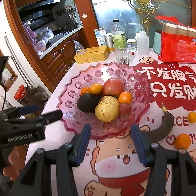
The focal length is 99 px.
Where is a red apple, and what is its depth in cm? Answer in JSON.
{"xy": [113, 87], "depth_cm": 28.0}
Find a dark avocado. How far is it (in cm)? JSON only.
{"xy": [86, 102], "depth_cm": 26.9}
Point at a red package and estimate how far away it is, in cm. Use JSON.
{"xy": [181, 44], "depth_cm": 30.6}
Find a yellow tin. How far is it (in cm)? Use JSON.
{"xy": [92, 54], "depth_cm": 47.1}
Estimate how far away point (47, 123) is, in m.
0.12
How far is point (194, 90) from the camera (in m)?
0.28
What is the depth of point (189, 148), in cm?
18.3
